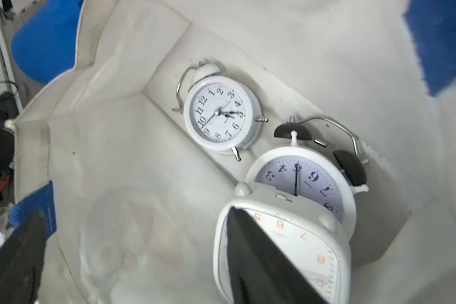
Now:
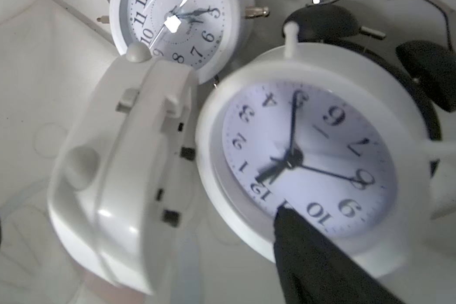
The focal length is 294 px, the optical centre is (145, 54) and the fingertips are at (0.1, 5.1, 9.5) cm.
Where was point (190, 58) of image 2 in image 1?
[224, 136]
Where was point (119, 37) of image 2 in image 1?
[188, 119]
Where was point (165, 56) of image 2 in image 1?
[211, 133]
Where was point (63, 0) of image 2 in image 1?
[149, 96]
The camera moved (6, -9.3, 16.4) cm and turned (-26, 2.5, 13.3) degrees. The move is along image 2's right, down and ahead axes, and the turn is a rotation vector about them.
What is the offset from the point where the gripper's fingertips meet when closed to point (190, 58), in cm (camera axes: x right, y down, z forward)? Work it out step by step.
Same point in image 1: (224, 136)
Lens distortion: small, but non-square pixels can throw off triangulation
Depth by eye ~ 17.9 cm
Right of the camera = (x - centre x) * depth / focal length = (190 - 145) * 17.9 / 294 = 2.7 cm
Down from the camera = (y - centre y) * depth / focal length = (58 - 54) * 17.9 / 294 = 0.2 cm
Offset = (right, down, depth) - fingertips = (2.7, 0.2, 17.9) - (0.1, 5.1, 9.5) = (2.6, -4.9, 8.4) cm
Would closing now pinch that exact spot? no
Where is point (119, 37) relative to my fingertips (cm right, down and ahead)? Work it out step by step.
Same point in image 1: (188, 119)
Lens distortion: small, but non-square pixels can throw off triangulation
Depth by eye ~ 19.5 cm
Right of the camera = (x - centre x) * depth / focal length = (119 - 145) * 19.5 / 294 = -1.7 cm
Down from the camera = (y - centre y) * depth / focal length = (37 - 54) * 19.5 / 294 = -1.1 cm
Offset = (right, down, depth) - fingertips = (-1.7, -1.1, 19.5) - (0.1, 5.1, 9.5) = (-1.8, -6.2, 10.0) cm
Would closing now pinch that exact spot? no
